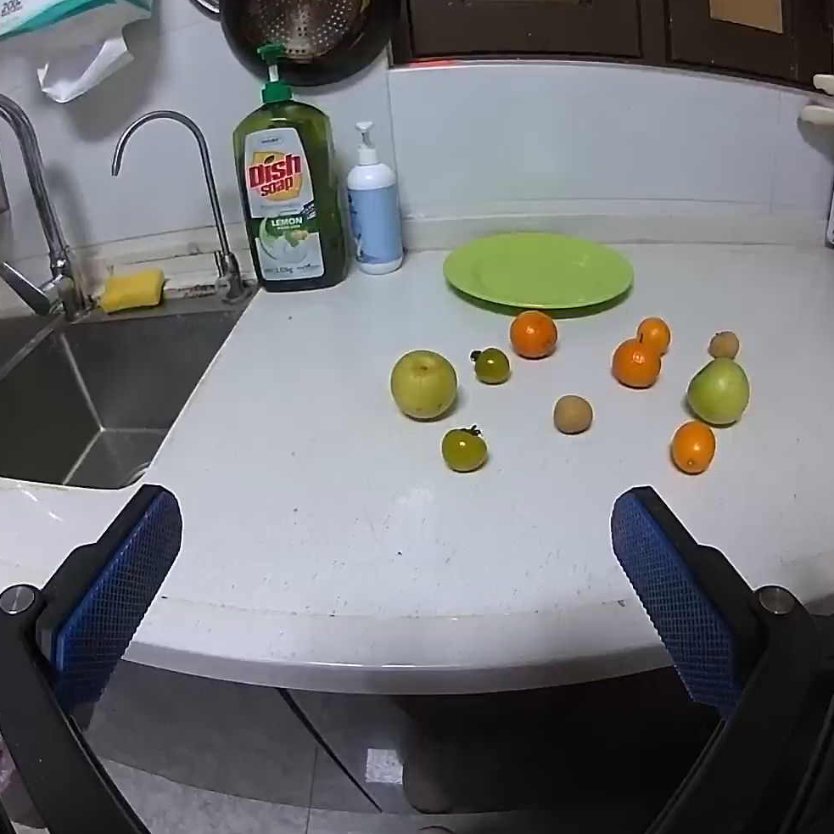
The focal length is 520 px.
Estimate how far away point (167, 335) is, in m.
0.662
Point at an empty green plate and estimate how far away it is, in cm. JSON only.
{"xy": [539, 272], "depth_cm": 59.8}
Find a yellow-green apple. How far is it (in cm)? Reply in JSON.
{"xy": [424, 385], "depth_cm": 36.5}
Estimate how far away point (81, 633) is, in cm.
6.1
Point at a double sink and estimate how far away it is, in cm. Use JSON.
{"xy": [4, 394], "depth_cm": 54.6}
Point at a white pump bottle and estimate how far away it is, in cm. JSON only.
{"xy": [375, 211], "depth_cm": 60.4}
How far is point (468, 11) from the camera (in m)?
0.613
